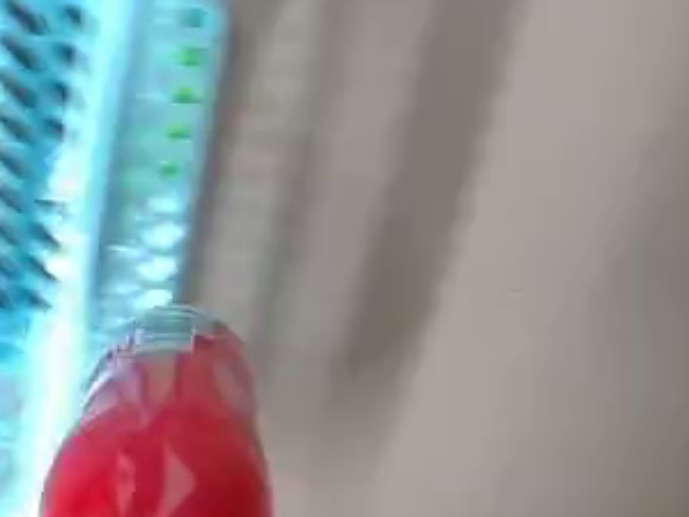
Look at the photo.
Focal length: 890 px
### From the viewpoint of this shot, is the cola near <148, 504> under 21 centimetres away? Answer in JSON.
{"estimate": true}

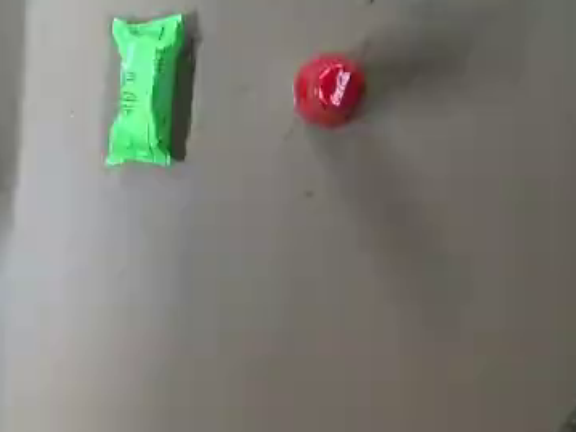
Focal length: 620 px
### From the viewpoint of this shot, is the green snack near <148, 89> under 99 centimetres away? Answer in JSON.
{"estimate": true}

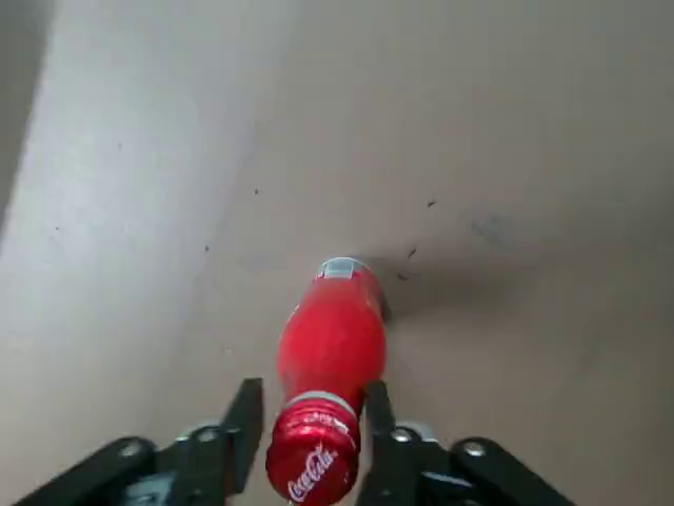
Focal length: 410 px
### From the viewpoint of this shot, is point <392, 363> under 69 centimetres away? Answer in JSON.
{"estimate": true}

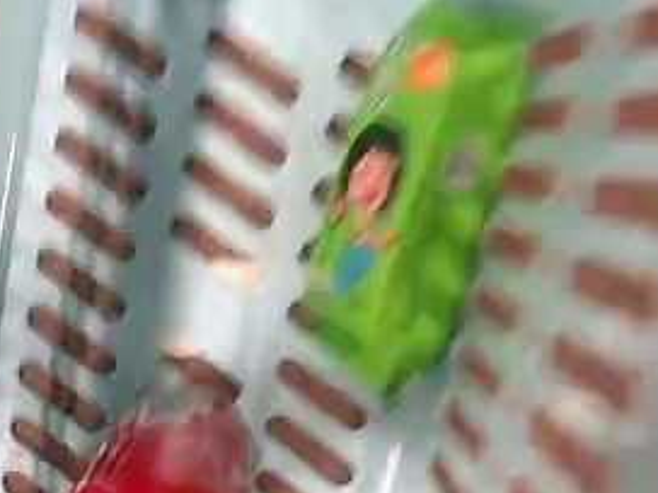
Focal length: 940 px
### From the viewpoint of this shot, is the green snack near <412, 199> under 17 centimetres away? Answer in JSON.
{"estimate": false}

